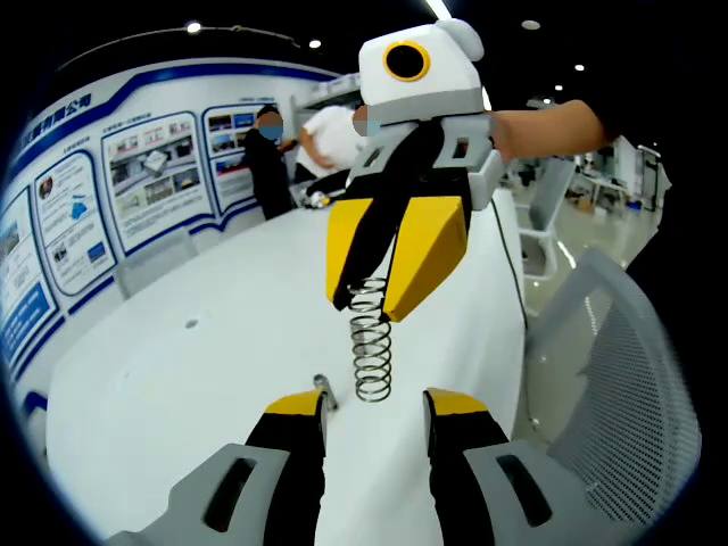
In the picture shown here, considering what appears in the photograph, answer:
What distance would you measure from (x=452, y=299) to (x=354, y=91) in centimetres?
257.0

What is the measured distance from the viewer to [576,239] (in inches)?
89.41

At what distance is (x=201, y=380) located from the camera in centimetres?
28.8

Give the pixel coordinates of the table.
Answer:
[172,377]

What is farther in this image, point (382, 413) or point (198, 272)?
point (198, 272)

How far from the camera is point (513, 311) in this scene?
0.354m

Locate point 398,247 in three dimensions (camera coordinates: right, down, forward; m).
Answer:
(0.010, -0.011, 0.083)

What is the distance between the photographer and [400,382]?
0.904 ft

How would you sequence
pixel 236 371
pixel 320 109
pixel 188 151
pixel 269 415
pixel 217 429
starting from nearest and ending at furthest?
1. pixel 269 415
2. pixel 217 429
3. pixel 236 371
4. pixel 188 151
5. pixel 320 109

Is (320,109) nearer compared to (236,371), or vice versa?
(236,371)

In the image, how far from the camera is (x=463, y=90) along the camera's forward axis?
99 mm

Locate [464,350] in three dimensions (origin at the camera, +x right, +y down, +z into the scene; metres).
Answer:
(0.129, 0.099, 0.304)

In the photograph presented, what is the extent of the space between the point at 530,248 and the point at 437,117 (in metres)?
1.253

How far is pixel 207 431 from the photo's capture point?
0.688ft

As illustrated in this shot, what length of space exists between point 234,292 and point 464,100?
23.40 inches

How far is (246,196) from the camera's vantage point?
7.024ft

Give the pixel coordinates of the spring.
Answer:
(370,356)

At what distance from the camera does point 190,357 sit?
0.333 metres

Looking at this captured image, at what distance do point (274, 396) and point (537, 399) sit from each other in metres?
0.335

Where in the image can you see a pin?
(331,395)
